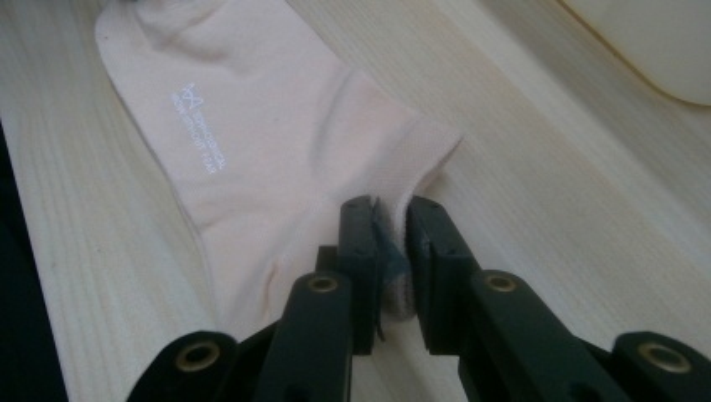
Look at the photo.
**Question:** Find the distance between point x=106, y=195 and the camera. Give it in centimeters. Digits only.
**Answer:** 13.6

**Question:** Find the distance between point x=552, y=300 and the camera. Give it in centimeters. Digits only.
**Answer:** 11.7

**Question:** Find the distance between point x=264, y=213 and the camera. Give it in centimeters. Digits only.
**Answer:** 11.7

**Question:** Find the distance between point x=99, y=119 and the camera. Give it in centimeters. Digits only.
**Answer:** 15.0

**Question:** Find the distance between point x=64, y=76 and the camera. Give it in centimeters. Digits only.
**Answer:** 15.9

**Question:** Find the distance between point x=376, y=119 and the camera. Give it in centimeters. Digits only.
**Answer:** 13.4

